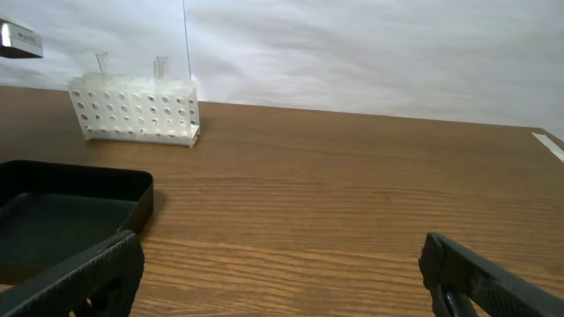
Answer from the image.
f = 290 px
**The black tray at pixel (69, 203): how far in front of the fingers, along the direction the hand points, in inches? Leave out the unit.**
7.8

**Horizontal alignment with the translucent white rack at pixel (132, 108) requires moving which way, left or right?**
left

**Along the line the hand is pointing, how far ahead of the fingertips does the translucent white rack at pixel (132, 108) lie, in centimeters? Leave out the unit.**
34.9

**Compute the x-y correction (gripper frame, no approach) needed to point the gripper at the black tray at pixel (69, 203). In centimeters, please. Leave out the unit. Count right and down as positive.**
-25.5, 13.2

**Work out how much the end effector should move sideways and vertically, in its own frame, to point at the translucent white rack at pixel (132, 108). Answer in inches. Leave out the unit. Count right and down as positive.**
-9.2, 2.5

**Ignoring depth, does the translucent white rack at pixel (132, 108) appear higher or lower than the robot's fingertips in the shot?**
higher

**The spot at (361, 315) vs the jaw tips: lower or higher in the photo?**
lower

